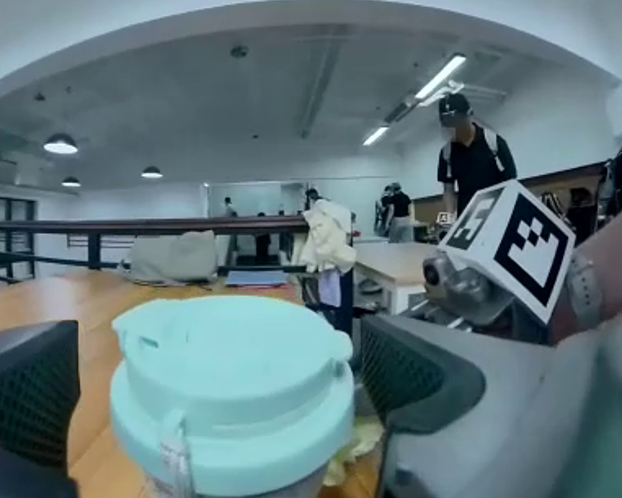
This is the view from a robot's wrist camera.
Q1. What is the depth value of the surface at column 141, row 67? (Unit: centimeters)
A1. Somewhere near 224.1 centimeters.

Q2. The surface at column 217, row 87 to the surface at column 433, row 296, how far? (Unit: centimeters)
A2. Roughly 421.2 centimeters in a straight line.

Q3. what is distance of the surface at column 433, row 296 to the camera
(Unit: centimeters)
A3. Its depth is about 20.7 centimeters.

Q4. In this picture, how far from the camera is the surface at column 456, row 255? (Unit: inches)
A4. 7.1 inches from the camera.

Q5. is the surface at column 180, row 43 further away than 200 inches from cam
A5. no

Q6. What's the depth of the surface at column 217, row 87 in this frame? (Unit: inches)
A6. Roughly 124.6 inches from the viewpoint.

